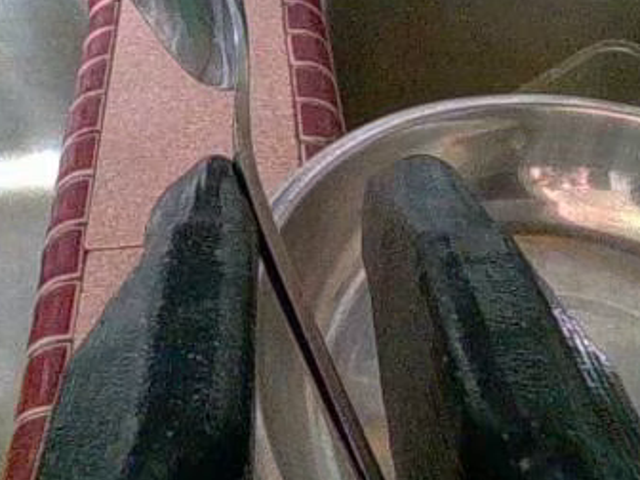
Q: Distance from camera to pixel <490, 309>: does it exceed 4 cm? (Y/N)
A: Y
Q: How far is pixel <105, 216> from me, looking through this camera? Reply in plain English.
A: That's 21.9 cm.
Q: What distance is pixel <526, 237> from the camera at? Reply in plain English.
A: Close to 19.7 cm.
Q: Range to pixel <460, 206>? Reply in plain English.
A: Close to 8.5 cm.
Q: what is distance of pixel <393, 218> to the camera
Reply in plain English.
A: Pixel <393, 218> sits about 8.7 cm away.
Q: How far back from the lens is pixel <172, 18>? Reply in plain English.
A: The camera is 11.6 cm from pixel <172, 18>.
